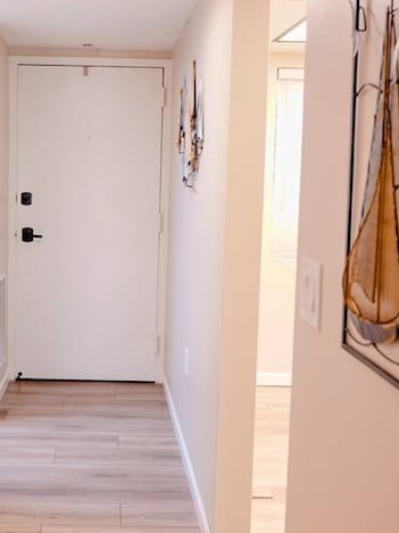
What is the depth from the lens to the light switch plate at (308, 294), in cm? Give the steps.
Opposite edges: (309, 259), (309, 326)
True size across the view ≈ 13.9 cm
Apparent size = 326 - 259 = 67 px
Focal length ≈ 670 px
Distance = focal length * true size / apparent size = 670 * 13.9 / 67 = 139.0 cm
